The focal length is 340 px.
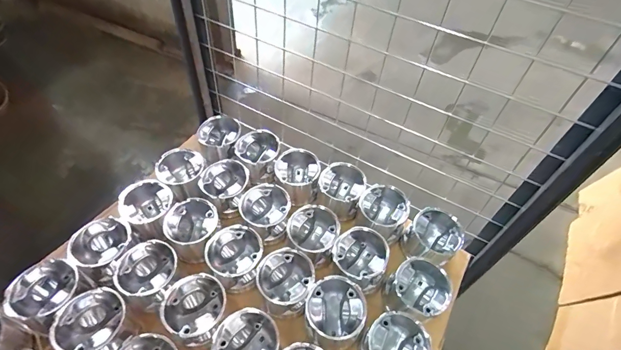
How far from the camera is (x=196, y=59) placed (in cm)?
73.6

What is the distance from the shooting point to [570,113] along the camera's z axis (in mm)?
440

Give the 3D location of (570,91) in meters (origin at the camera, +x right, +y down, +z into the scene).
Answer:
(0.322, -0.103, 0.425)

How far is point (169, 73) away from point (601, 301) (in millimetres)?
1694

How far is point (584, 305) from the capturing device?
89.3cm

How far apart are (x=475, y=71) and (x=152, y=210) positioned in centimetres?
61.5

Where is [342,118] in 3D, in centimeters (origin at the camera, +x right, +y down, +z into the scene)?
(6.1, -10.6, 64.6)

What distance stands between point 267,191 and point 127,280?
0.917 feet

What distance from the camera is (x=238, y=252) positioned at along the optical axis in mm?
623

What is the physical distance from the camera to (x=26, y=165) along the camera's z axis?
1266 mm

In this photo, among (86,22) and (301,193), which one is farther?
(86,22)

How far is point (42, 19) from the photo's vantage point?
1672 mm

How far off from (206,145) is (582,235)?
1154 mm

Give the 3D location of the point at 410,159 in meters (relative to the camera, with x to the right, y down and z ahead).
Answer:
(0.183, -0.028, 0.627)

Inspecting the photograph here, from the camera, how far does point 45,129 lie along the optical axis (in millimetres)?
1335

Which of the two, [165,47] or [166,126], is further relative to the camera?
[165,47]

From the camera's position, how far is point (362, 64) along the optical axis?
54.7cm

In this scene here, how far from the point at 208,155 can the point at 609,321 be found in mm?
993

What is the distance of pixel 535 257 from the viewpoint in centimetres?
104.0

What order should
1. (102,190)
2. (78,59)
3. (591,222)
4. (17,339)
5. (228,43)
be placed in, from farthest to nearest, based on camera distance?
(78,59) > (102,190) > (591,222) > (228,43) > (17,339)

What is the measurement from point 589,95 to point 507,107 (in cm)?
9.1

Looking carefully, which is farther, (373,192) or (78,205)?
(78,205)

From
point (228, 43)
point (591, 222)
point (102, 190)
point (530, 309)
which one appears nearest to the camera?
point (228, 43)
